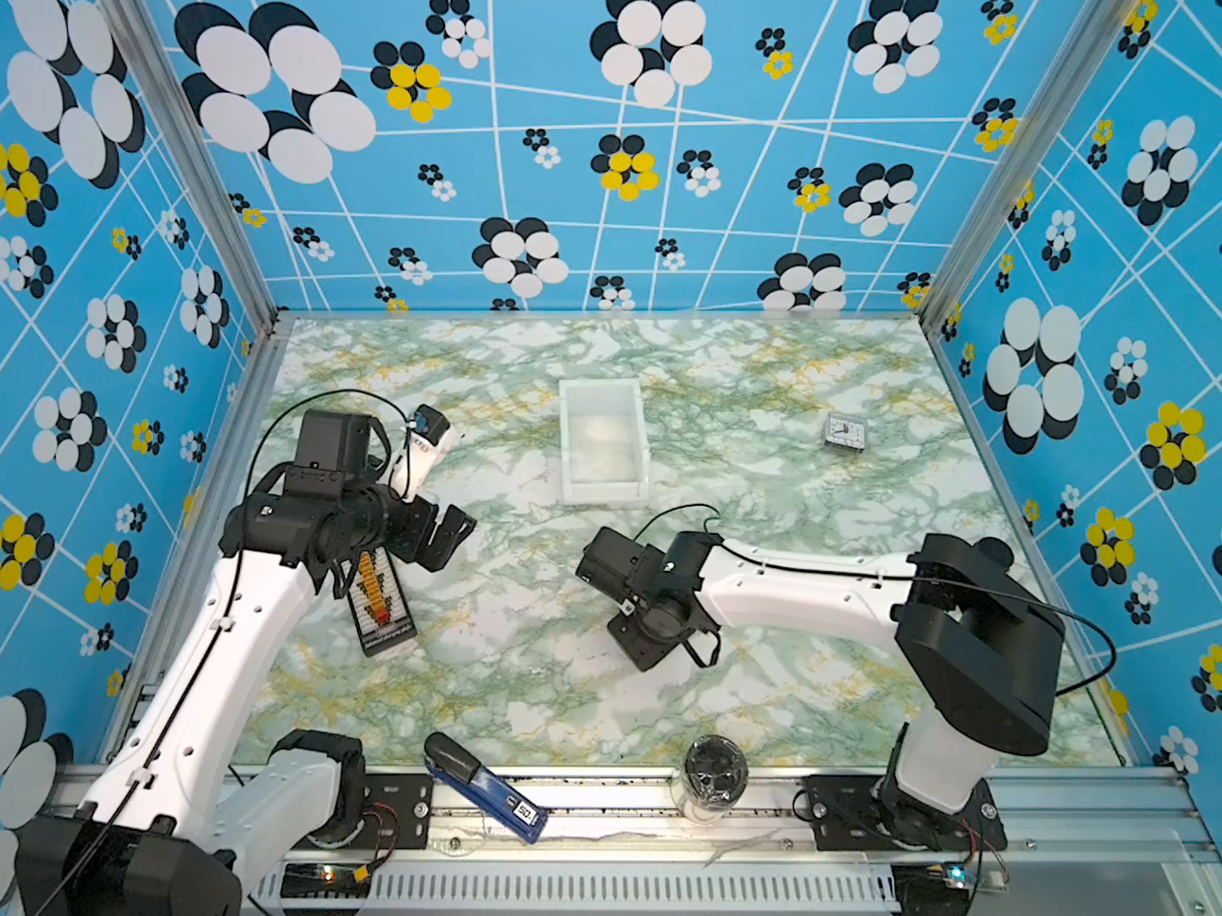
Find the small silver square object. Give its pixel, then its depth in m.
(845, 431), 1.042 m
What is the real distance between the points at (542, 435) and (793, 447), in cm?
38.0
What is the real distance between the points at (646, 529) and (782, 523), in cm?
26.0
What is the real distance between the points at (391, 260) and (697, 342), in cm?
54.0
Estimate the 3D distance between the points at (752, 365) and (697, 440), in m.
0.186
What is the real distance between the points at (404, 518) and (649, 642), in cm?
30.6
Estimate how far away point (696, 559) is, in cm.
62.6
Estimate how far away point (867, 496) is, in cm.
99.8
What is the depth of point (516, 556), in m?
0.943
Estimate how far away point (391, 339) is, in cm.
120.1
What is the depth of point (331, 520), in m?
0.551
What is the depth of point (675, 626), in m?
0.630
